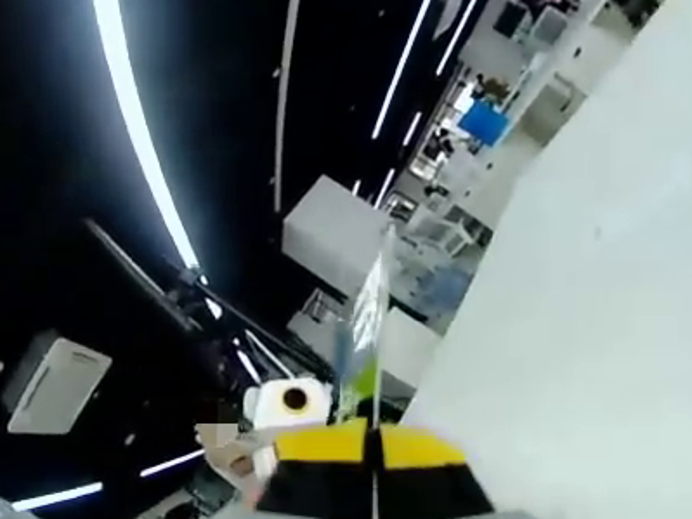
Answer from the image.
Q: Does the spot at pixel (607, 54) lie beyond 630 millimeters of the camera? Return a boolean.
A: true
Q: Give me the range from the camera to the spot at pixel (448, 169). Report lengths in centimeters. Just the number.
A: 310.1
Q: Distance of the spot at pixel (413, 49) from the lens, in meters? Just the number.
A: 4.734
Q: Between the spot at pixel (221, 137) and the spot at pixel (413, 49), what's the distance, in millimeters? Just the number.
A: 3364
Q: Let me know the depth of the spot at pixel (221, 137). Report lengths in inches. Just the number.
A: 121.4
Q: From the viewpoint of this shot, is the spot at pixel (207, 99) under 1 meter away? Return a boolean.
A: false
